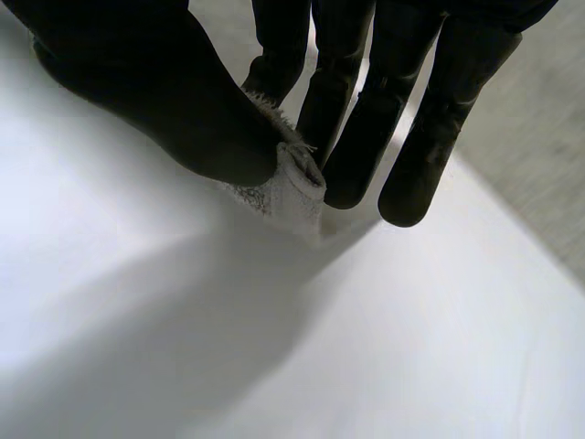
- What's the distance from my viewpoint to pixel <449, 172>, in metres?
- about 0.490m
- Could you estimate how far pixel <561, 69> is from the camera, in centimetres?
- about 48.5cm
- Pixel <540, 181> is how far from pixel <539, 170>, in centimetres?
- about 1.7cm
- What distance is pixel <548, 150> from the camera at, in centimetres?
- about 52.2cm
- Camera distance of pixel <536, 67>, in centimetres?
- about 50.1cm
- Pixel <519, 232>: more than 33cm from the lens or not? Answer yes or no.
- yes
